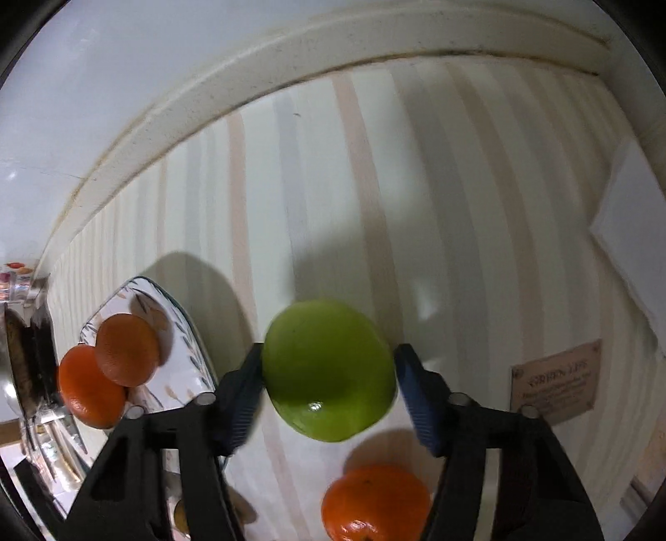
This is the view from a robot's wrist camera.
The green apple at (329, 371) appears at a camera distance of 9.0 centimetres.
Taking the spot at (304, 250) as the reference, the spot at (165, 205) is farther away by 3.5 centimetres.
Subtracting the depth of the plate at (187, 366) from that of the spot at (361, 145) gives -2.4 centimetres.
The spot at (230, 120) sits 15.8 centimetres from the camera.
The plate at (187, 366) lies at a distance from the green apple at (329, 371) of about 12.4 centimetres.
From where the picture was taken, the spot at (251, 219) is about 15.0 centimetres away.
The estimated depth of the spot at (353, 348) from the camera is 9.2 centimetres.
